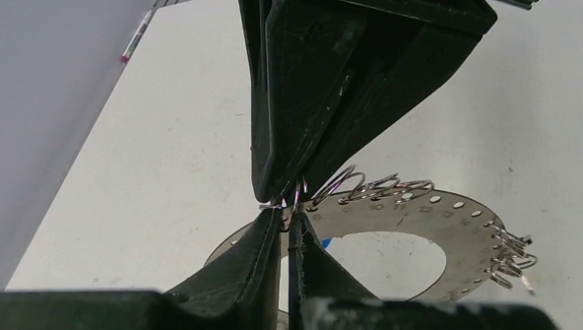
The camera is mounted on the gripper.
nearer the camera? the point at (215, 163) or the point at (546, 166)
point at (546, 166)
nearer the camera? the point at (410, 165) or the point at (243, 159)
point at (410, 165)
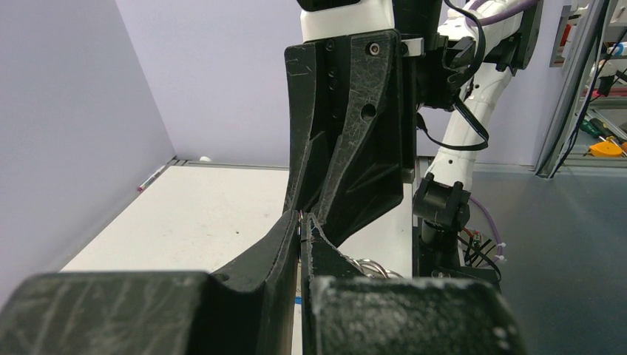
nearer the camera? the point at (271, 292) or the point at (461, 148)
point at (271, 292)
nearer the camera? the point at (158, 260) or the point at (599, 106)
point at (158, 260)
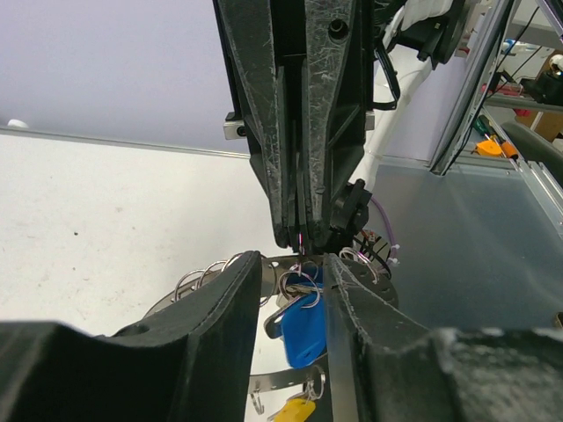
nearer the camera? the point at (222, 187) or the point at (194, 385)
point at (194, 385)
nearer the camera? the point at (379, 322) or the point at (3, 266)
point at (379, 322)
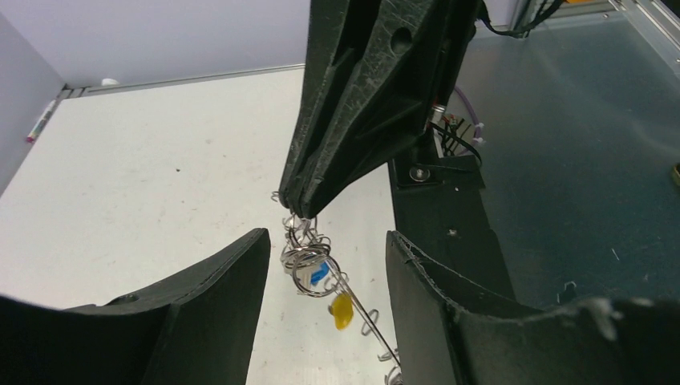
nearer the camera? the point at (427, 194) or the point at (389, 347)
point at (389, 347)
